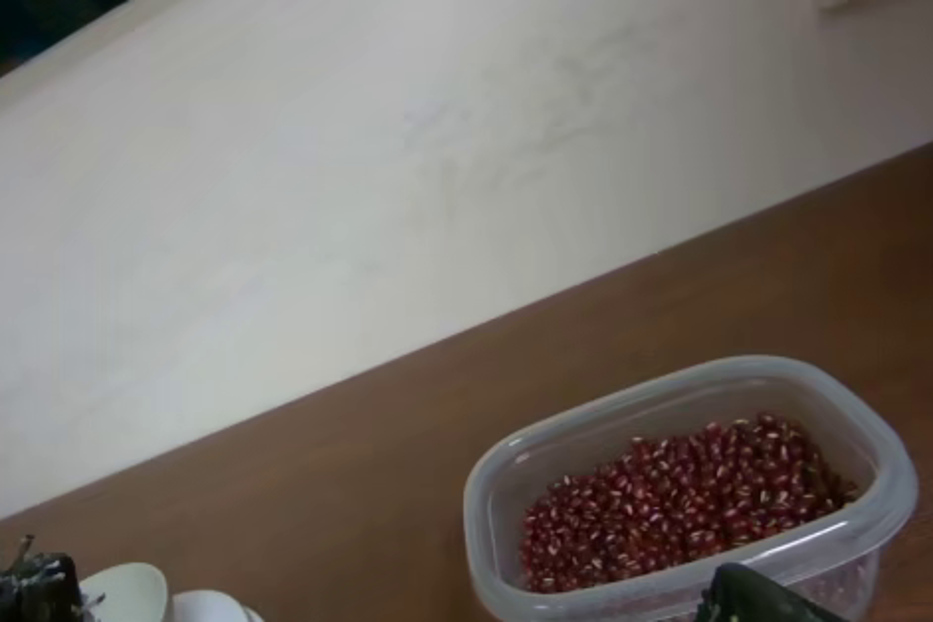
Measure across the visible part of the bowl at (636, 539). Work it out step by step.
True size ≈ 15.5 cm
Edges: (478, 592), (904, 450)
Apparent size = √((904 - 478)² + (592 - 450)²) = 449 px
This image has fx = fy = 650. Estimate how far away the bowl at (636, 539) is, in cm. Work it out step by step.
Distance = focal length · true size / apparent size = 650 · 15.5 / 449 = 22.4 cm
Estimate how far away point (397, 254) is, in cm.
60.7
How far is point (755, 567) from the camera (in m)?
0.20
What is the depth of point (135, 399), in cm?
68.4
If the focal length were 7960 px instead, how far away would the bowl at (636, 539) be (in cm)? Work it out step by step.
Distance = focal length · true size / apparent size = 7960 · 15.5 / 449 = 274.8 cm
